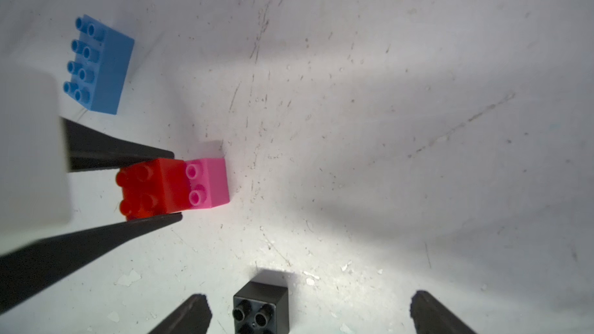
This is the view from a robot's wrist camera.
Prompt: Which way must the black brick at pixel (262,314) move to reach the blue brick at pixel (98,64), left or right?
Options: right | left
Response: left

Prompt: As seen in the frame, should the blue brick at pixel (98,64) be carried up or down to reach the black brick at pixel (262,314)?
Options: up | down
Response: down

